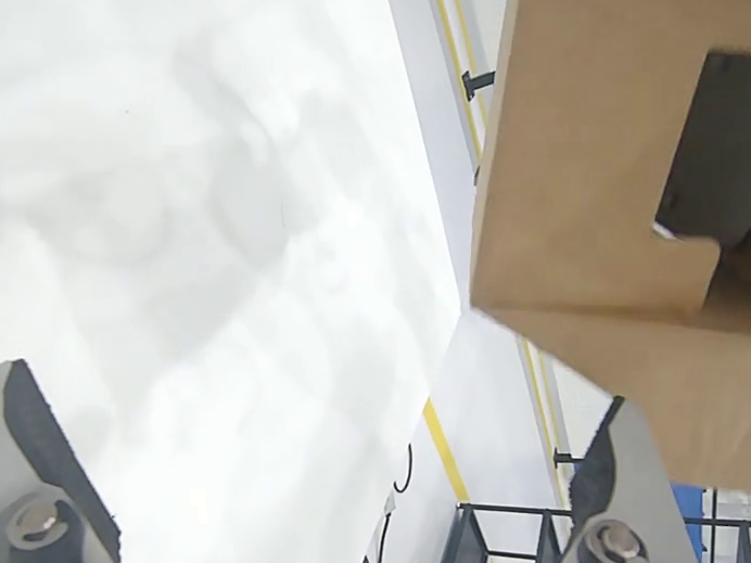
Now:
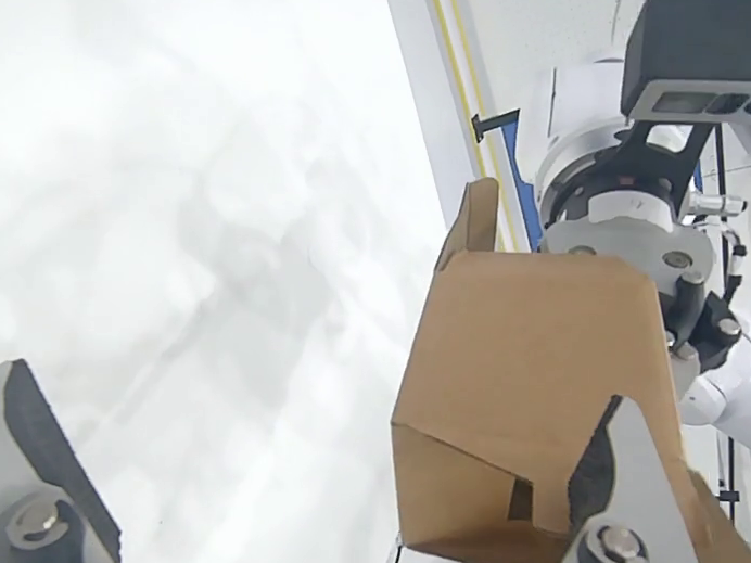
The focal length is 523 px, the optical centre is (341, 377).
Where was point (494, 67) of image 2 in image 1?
[485, 20]
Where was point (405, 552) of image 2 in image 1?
[393, 519]
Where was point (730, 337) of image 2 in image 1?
moved
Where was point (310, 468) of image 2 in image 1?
[288, 447]
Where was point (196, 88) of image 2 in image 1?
[149, 21]
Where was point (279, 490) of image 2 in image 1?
[253, 473]
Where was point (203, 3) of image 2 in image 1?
out of view
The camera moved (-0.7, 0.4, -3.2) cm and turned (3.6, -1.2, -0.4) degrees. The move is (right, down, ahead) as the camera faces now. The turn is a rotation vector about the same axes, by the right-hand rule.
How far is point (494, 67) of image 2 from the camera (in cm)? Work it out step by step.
Same point in image 1: (485, 20)
Lens distortion: too large to triangulate
Depth ≈ 268.3 cm
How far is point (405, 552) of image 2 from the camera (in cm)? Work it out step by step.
Same point in image 1: (393, 519)
Lens distortion: small
Corrected for the turn = (393, 519) rotated by (-3.6, 1.2, 0.4) degrees = (404, 556)
Shift in y = 556 − 552 = 4 px, too small to triangulate
Depth ≈ 181.0 cm
